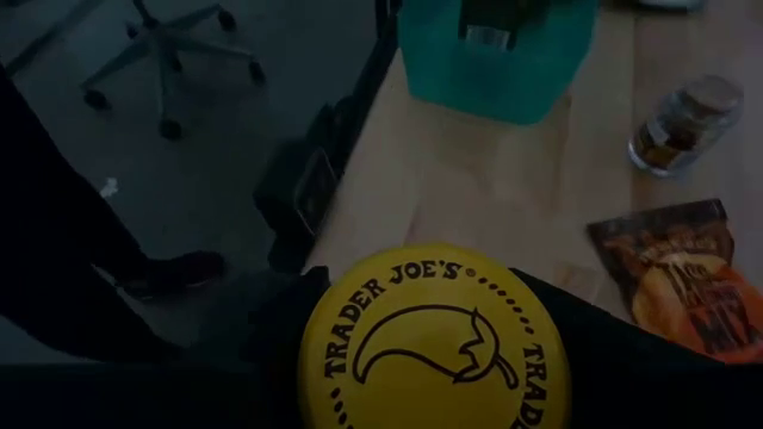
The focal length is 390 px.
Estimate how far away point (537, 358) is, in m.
0.07
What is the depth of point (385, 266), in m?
0.07
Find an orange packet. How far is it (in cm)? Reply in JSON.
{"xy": [663, 246], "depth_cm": 23.0}
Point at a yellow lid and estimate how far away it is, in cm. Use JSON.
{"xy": [433, 350], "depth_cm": 6.5}
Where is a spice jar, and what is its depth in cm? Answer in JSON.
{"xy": [700, 111], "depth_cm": 22.6}
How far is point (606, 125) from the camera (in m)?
0.29
